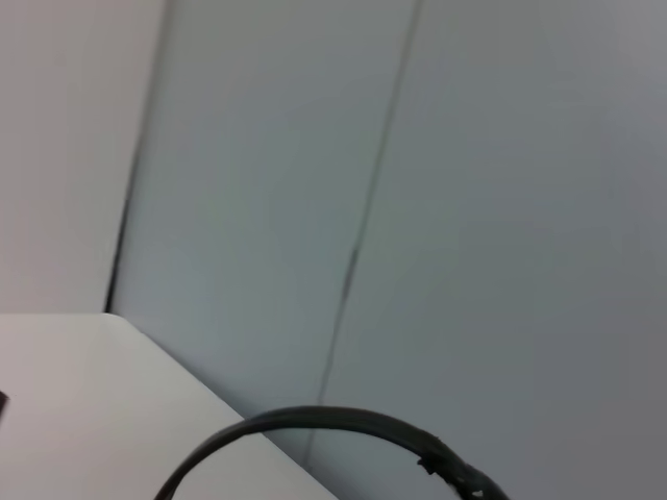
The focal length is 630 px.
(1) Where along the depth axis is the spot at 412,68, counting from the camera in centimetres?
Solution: 51.1
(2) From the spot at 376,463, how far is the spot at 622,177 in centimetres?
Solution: 29.5
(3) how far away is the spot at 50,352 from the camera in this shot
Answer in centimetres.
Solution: 68.1
